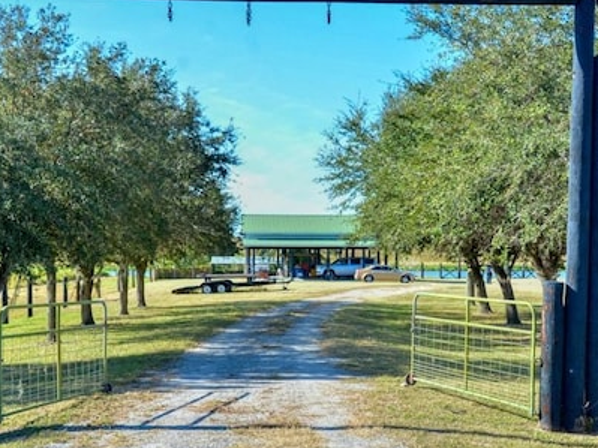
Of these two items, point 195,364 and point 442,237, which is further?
point 442,237

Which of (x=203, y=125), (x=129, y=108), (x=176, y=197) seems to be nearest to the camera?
(x=129, y=108)

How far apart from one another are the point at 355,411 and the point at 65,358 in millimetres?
7169

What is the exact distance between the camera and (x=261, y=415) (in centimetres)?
764

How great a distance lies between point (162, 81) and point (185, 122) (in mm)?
2515

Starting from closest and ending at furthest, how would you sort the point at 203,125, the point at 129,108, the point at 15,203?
the point at 15,203, the point at 129,108, the point at 203,125

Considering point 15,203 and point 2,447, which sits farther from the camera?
point 15,203

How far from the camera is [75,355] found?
1334 centimetres

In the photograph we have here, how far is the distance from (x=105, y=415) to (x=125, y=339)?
862 cm

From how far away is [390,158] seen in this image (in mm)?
19680

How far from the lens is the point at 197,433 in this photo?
22.4 ft

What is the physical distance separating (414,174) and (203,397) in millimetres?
9188

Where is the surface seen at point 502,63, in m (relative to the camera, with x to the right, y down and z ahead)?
(3.70, -2.90, 13.05)

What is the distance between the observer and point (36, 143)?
40.7 feet

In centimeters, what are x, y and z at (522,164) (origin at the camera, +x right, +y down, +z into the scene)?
(378, -101, 1215)

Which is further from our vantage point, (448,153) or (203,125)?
(203,125)

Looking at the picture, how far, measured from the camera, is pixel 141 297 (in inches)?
1122

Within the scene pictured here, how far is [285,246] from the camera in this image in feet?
176

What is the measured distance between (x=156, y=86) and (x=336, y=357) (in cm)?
1246

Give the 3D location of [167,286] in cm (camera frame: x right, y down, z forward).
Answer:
(-812, 388, 4340)

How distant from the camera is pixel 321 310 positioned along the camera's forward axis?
76.9 feet

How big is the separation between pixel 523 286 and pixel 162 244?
82.6 ft

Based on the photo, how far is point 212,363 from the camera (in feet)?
38.8
